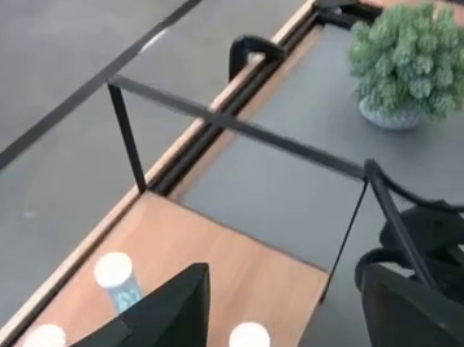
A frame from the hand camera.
Operator: What left-right and up-down translation of the end effector aligns it with the plant, leaving depth alone in metres? No need to be exact.
Robot: right 0.16 m / up 0.06 m
Operator: Q: lateral offset of the round white cap at pixel (113, 267) from the end effector's fingertips. (in metres) No need to be exact.
Robot: left 0.11 m
Operator: How far is the plant beyond where the jaws currently end, along the gripper axis in metres? No need to be exact.
Robot: 0.37 m
Operator: Is the round white cap at pixel (113, 267) still farther away than 0.23 m along the line the tool tip is pointing? (yes/no)
Robot: no
